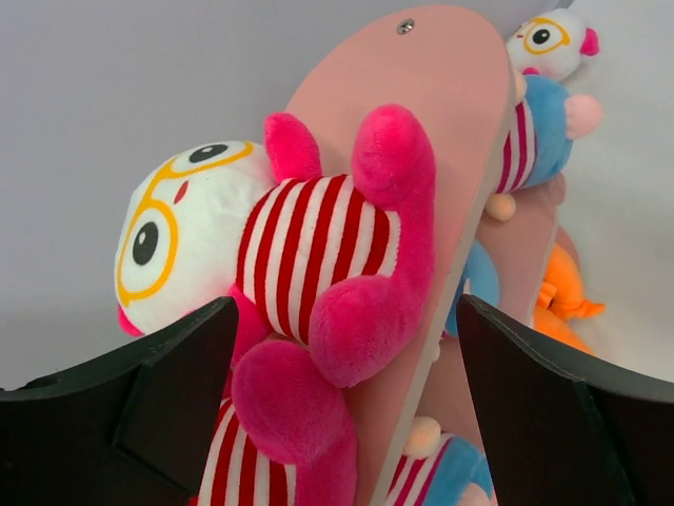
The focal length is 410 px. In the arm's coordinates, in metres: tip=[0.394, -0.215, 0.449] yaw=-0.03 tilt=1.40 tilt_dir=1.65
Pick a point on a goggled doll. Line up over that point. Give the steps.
Goggled doll: pixel (316, 264)
Where the gripper would land: (345, 306)
Offset right in the image ≈ -0.018 m
Offset up in the image ≈ 0.023 m
Image right, in the arm's axes = (cos(yaw), sin(yaw)) = (cos(-0.03), sin(-0.03)) = (1.000, -0.030)
Image up, in the arm's axes = (-sin(yaw), cos(yaw)) = (0.030, 1.000)
Move = offset right · image right + offset up · image up = -0.018 · (1.000, -0.030) + 0.023 · (0.030, 1.000) = (-0.017, 0.024) m
Goal = tip + move = (0.394, -0.215) + (-0.017, 0.024) = (0.377, -0.191) m
Length of the move = √((-0.017)² + 0.024²) = 0.029 m
Already lined up (within 0.02 m)? 0.029 ≥ 0.02, so no
